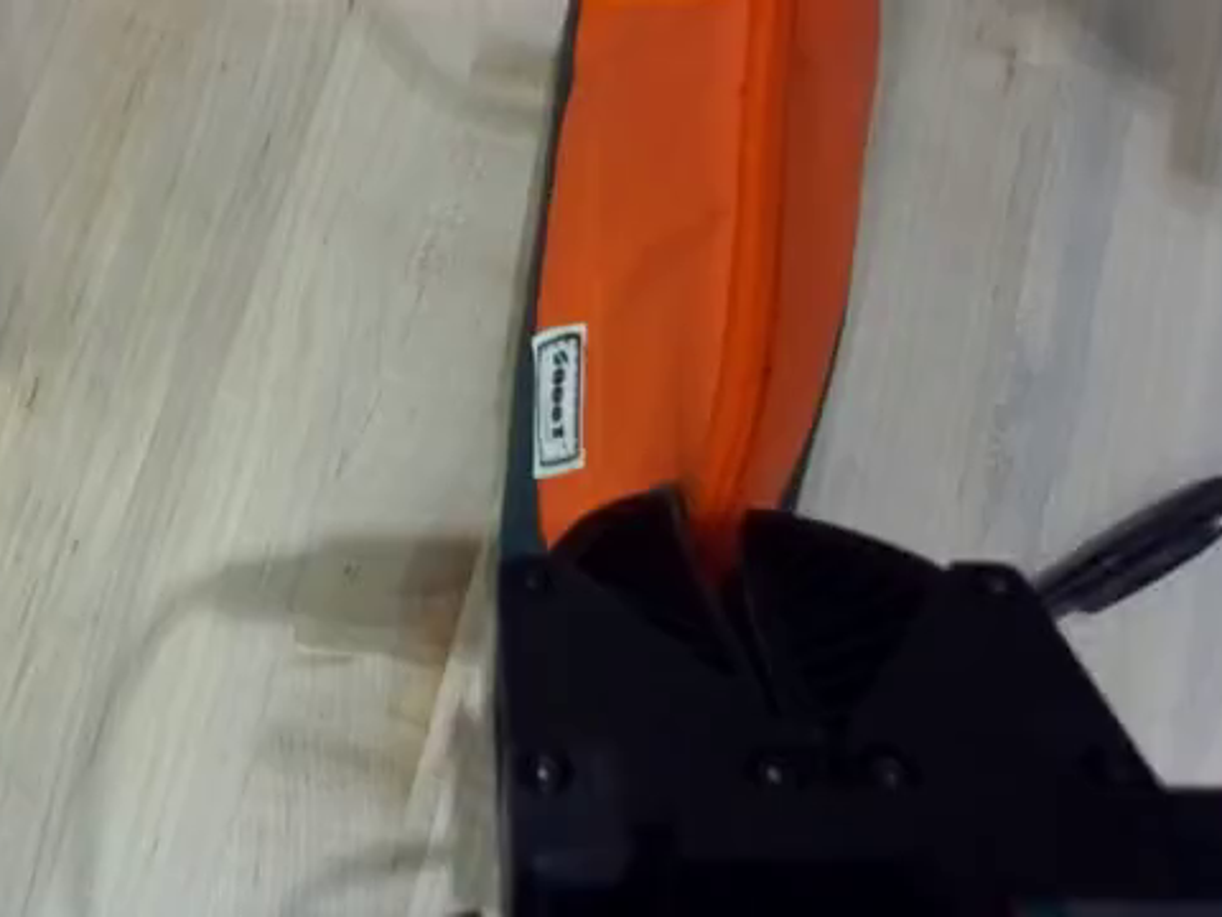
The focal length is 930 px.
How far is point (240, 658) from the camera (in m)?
0.270
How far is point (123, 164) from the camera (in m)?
0.300
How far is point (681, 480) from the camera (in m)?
0.193
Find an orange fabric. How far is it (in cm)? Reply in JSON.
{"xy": [709, 156], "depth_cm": 20.6}
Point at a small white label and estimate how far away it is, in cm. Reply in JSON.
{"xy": [563, 342], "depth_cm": 22.8}
